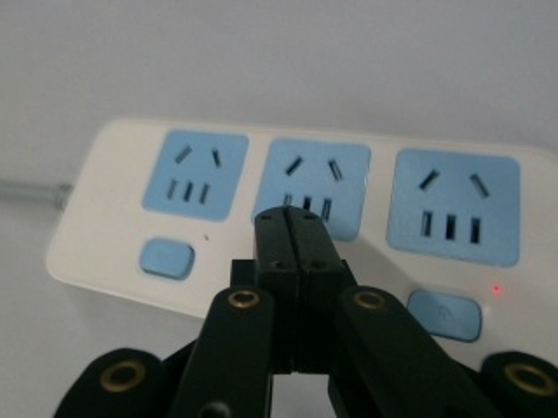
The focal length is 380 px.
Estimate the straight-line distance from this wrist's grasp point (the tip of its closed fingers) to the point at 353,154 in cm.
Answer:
3.8

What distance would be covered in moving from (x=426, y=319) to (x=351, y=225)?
0.033 metres

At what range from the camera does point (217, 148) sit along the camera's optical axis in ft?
0.448

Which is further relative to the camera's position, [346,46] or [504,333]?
[346,46]

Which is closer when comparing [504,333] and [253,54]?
[504,333]

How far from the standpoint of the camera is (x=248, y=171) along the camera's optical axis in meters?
0.130

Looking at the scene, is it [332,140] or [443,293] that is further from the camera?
[332,140]

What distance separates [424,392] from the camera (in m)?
0.052

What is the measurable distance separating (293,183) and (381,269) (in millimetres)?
38

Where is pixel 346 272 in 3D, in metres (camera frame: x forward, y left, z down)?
(0.084, -0.014, 0.014)

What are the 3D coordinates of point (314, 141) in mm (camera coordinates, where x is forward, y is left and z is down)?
(131, -12, -23)

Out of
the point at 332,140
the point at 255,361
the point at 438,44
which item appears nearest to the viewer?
the point at 255,361

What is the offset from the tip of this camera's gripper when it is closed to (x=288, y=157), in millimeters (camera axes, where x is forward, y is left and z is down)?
(17, -4, -24)

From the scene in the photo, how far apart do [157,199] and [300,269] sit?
76 millimetres

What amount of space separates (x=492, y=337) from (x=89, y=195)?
137mm

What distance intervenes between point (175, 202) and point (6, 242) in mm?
106

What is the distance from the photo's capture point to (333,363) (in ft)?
0.241

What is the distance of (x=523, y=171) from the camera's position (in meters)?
0.116

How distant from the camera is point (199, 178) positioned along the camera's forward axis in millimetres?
133

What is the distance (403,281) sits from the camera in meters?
0.109

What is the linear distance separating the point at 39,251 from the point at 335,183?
0.459 ft

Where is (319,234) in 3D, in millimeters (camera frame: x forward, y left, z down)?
(85, -9, 6)

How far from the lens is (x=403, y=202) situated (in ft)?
0.385

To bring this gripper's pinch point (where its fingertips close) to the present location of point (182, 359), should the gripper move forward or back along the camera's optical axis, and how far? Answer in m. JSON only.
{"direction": "back", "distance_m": 0.048}

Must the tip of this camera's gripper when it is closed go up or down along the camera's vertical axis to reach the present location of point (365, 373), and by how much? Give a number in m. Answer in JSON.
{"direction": "down", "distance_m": 0.019}

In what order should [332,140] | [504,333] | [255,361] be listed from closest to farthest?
[255,361] < [504,333] < [332,140]

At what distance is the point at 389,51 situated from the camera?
0.176 meters
